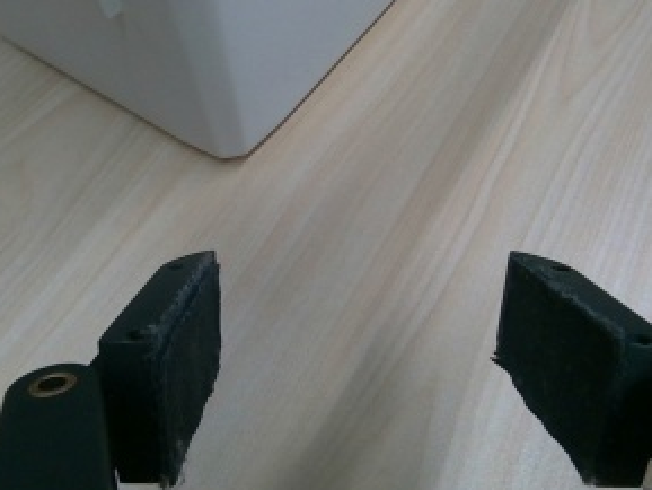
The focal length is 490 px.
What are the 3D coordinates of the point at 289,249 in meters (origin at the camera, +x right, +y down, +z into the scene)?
(-0.014, 0.002, 0.184)

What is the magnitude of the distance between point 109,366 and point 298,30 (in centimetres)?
14.1

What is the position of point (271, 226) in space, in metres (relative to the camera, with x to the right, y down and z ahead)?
(-0.021, -0.007, 0.188)

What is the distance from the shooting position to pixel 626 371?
0.069m

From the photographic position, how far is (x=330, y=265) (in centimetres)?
18.1

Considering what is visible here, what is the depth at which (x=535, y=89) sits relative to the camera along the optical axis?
0.719 feet

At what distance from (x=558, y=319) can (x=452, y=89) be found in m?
0.158

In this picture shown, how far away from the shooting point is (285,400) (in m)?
0.160

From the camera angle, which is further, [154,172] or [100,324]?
[154,172]

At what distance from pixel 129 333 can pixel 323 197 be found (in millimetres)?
131

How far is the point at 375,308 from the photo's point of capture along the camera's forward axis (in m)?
0.174

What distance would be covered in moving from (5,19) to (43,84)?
2.9 cm

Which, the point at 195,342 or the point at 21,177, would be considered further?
the point at 21,177

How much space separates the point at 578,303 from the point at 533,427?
9.5cm

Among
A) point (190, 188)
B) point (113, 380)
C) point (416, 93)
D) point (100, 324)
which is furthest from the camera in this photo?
point (416, 93)

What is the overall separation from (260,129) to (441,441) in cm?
12.7

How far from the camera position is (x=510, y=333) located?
0.101 metres

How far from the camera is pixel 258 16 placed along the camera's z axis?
0.148 metres

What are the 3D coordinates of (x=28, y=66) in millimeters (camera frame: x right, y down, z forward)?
(-138, -82, 224)

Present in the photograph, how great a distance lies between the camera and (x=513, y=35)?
0.234m

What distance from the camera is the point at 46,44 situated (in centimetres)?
19.4

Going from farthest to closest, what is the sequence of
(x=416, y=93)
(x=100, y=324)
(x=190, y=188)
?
(x=416, y=93)
(x=190, y=188)
(x=100, y=324)

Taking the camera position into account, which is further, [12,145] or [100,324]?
[12,145]
